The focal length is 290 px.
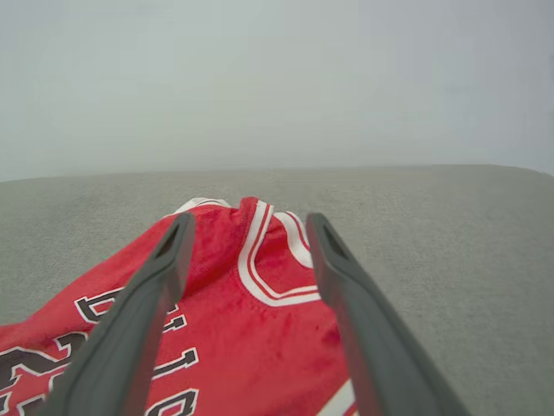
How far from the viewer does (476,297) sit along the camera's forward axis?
0.250 metres

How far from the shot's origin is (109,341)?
0.191 feet

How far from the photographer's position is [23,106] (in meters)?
0.585

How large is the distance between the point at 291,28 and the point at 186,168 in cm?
36.3

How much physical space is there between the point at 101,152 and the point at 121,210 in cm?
36.1

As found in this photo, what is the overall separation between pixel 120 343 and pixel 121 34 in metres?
0.618

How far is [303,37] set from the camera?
48.6cm

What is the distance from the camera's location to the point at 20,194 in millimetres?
457

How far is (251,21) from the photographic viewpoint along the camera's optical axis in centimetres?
47.4

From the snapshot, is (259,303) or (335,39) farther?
(335,39)

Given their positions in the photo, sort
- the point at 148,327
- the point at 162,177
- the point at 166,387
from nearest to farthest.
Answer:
the point at 148,327 → the point at 166,387 → the point at 162,177

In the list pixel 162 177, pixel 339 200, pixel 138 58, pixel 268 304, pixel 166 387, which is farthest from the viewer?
pixel 138 58

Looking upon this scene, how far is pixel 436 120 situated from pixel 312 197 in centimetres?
34.5

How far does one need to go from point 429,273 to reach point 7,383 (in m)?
0.373

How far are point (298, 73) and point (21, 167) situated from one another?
77.0 cm

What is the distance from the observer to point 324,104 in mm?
549

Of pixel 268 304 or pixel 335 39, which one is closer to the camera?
pixel 268 304

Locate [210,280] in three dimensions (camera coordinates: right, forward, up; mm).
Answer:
(-63, 264, -69)

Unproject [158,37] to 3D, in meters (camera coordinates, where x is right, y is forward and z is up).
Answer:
(-0.219, 0.493, 0.316)

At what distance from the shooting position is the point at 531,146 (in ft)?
1.886

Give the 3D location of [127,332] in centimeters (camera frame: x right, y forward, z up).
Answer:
(-3.4, 6.1, -2.9)

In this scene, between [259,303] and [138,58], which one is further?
[138,58]

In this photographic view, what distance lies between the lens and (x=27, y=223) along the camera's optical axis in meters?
0.368
